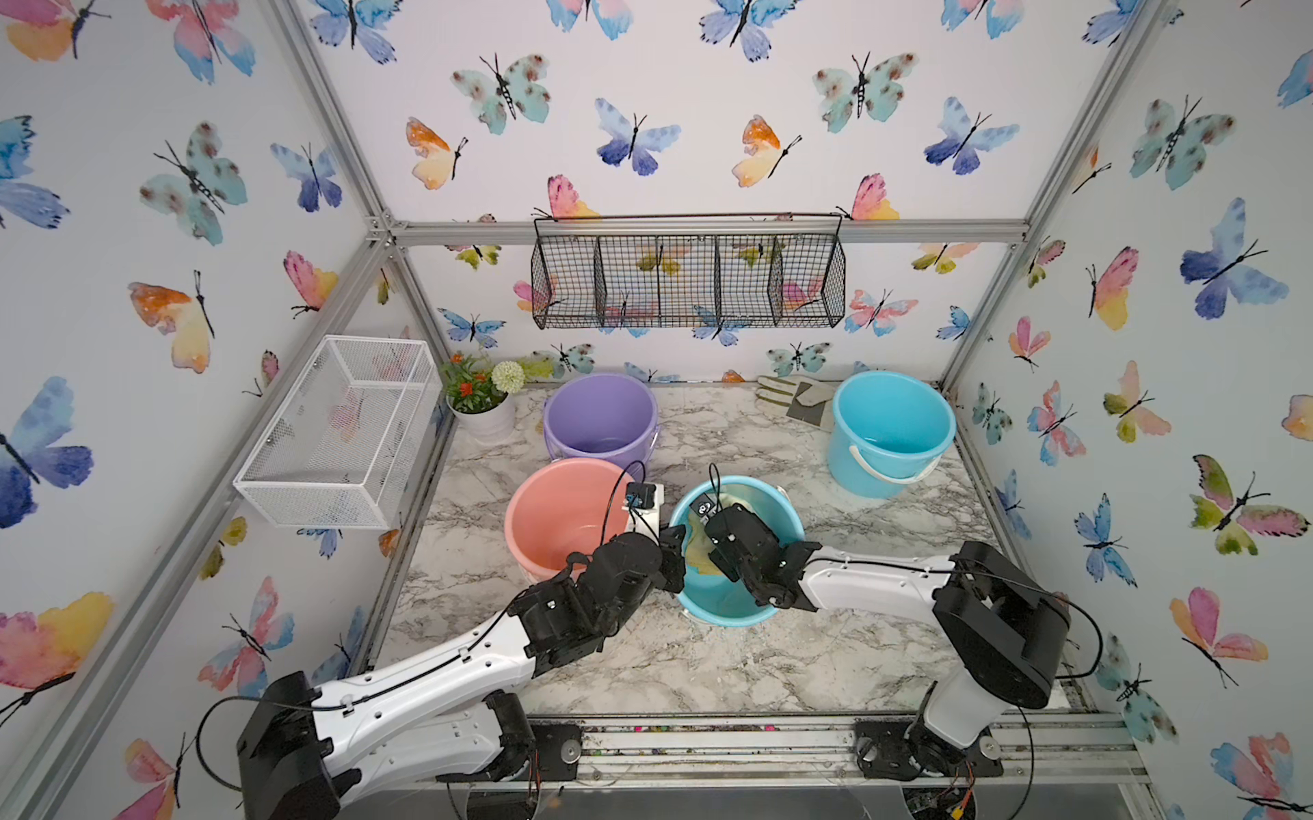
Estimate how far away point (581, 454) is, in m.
0.889
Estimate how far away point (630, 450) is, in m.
0.896
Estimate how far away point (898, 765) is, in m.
0.739
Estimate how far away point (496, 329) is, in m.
1.155
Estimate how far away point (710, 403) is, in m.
1.200
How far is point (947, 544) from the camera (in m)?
0.975
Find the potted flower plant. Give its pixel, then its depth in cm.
(479, 396), 102.0 cm
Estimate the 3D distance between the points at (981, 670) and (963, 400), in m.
0.916
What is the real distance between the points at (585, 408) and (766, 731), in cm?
61.1
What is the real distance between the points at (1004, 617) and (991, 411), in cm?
75.3
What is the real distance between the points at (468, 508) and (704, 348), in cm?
61.1
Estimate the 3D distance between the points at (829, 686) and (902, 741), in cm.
11.9
